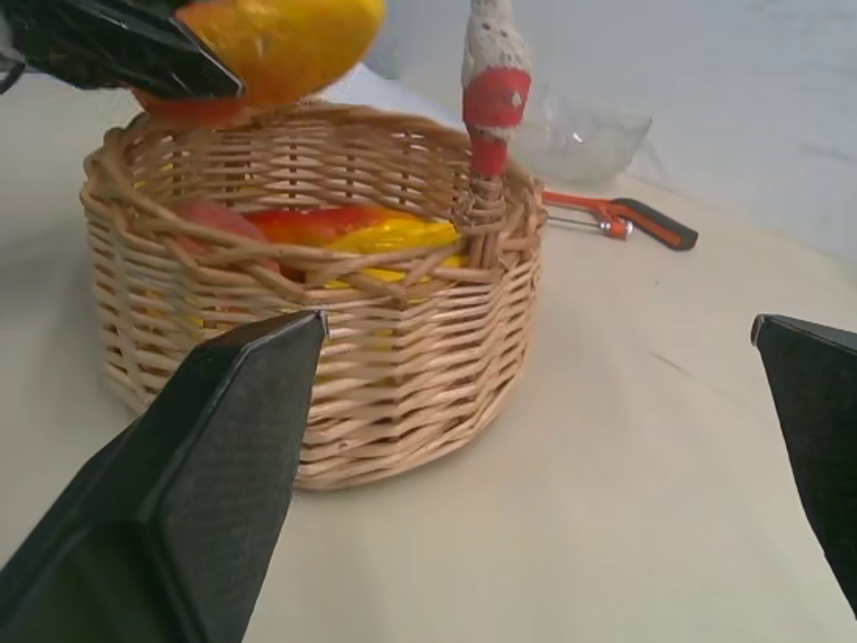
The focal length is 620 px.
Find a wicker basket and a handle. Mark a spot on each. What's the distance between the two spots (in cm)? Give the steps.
Wicker basket: at (422, 362), depth ≈ 21.8 cm
Handle: at (657, 225), depth ≈ 59.9 cm
Difference in the image plane ≈ 21.0 cm
Depth difference = 59.9 − 21.8 = 38.1 cm
Straight-line distance = √(difference in the image plane² + depth difference²) = √(21.0² + 38.1²) = 43.5 cm
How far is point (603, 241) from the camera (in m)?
0.57
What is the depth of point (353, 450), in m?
0.23
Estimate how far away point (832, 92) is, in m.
0.65
